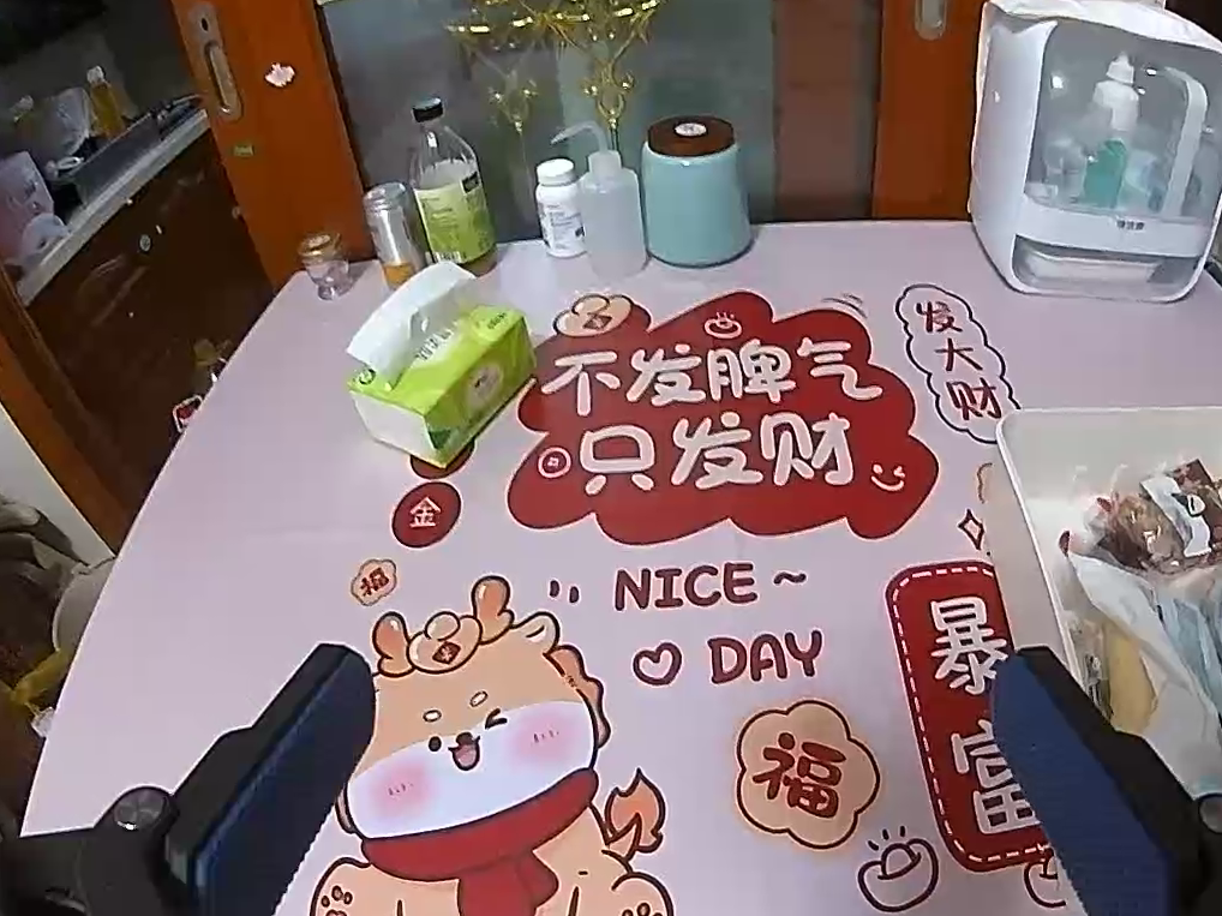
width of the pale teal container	10 centimetres.
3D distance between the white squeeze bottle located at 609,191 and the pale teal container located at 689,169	8 centimetres.
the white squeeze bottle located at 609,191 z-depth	69 centimetres.
